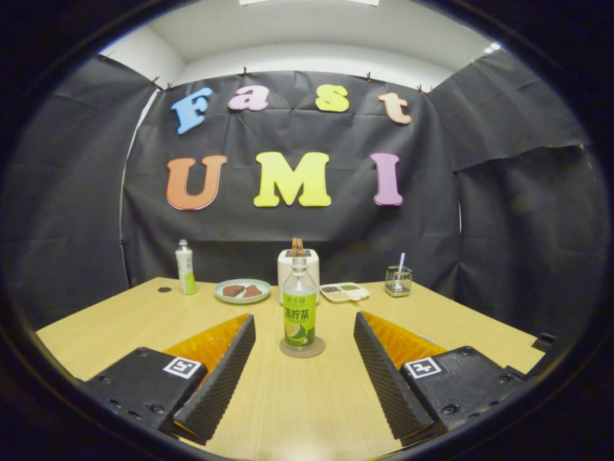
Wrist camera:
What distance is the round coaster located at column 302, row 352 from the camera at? 31.8 centimetres
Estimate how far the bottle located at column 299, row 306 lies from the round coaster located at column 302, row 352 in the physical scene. 10.9 centimetres
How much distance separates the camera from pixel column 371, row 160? 91.2 centimetres
